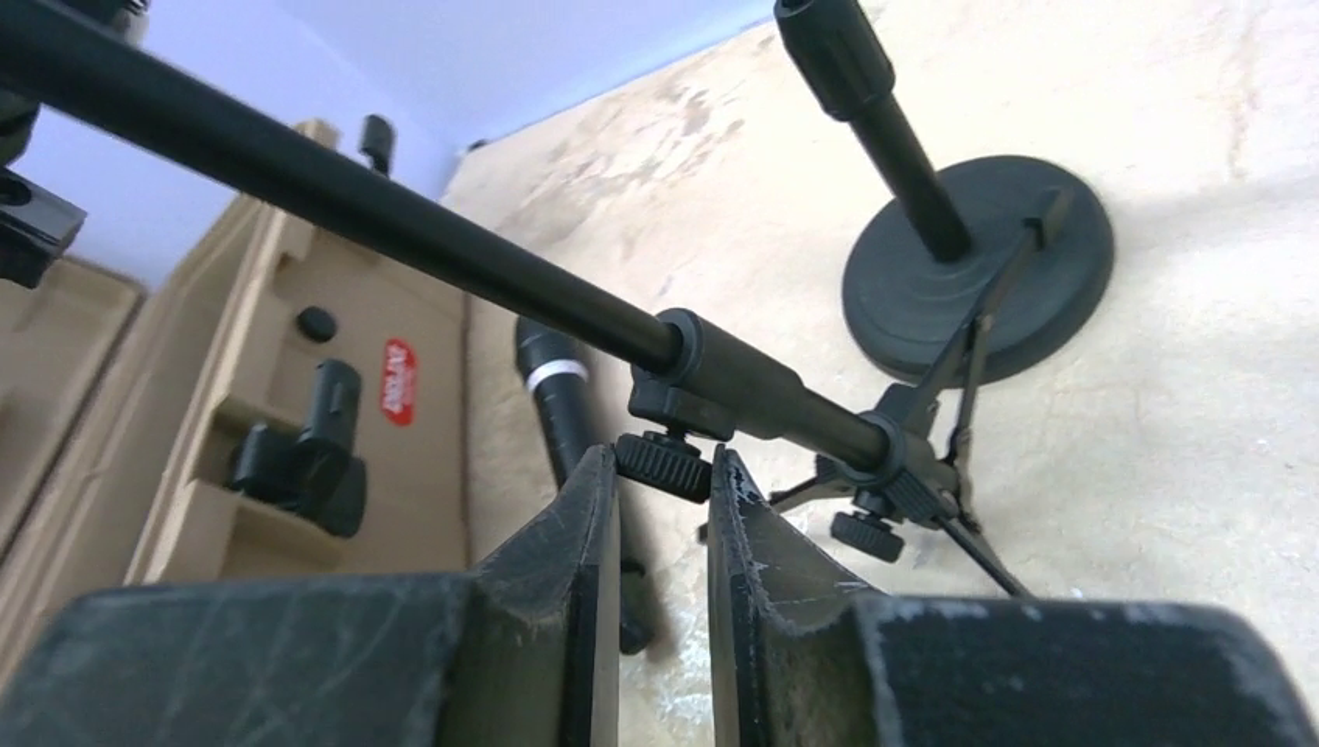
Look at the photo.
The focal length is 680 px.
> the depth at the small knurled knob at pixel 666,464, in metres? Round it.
~0.14 m
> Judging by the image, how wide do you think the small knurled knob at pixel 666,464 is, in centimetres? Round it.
~1 cm
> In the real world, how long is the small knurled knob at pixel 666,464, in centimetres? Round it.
~2 cm
